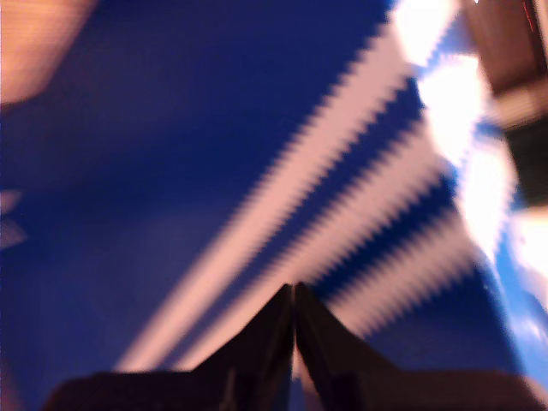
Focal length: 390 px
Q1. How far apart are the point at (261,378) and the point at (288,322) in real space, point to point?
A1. 0.034 m

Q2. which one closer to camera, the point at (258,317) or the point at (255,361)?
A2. The point at (255,361)

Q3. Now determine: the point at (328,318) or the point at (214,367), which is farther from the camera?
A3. The point at (328,318)

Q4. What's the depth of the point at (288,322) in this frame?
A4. 0.111 m

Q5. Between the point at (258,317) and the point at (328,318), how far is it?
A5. 0.019 m

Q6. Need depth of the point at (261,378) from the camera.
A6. 0.077 m

